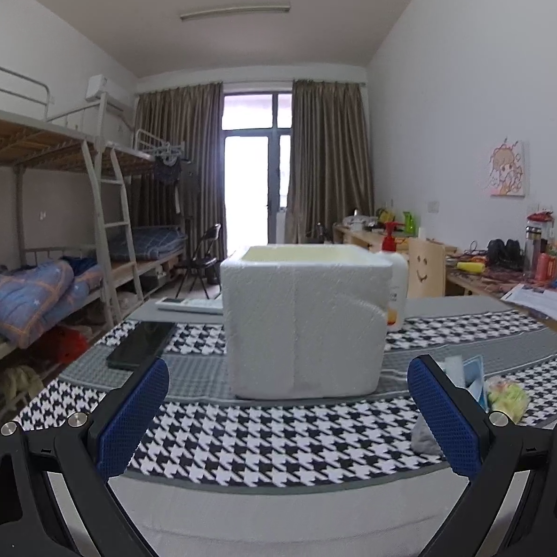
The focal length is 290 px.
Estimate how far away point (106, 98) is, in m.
1.472
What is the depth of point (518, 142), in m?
1.017
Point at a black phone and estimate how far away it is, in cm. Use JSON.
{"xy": [142, 346], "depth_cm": 40.5}
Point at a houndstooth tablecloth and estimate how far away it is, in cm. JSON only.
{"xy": [266, 435], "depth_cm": 25.5}
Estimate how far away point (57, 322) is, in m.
1.157
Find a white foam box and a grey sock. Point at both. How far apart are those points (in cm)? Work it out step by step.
White foam box: pixel (306, 322), depth ≈ 28.8 cm
Grey sock: pixel (424, 437), depth ≈ 21.6 cm
Difference across the image ≈ 14.9 cm
Depth difference = 28.8 - 21.6 = 7.2 cm
Total distance = sqrt(difference across the image^2 + depth difference^2) = sqrt(14.9^2 + 7.2^2) = 16.5 cm
